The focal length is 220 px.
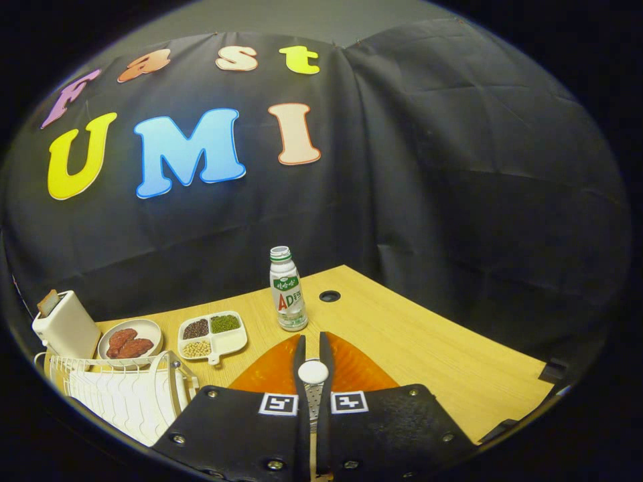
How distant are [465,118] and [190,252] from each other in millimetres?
985

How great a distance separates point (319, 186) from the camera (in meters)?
0.807

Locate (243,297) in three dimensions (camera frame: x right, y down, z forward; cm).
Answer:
(-21.5, 17.8, 56.1)

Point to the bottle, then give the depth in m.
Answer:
(288, 291), 0.355 m

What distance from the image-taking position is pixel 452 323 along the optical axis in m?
0.342

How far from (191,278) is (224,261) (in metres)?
0.125

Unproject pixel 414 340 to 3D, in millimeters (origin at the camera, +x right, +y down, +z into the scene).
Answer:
(164, 196, 320)

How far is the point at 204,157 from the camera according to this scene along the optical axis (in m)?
0.574

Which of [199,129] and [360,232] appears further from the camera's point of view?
[360,232]

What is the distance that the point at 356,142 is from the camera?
2.762ft

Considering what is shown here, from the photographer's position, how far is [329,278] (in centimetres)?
63.2

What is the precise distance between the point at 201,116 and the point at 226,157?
0.685 feet

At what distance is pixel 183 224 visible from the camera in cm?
56.5

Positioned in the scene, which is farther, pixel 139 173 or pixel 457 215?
pixel 457 215

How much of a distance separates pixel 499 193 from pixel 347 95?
0.797m

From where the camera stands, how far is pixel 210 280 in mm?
624

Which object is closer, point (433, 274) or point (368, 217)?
point (433, 274)

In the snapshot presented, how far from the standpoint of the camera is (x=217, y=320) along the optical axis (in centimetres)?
42.7
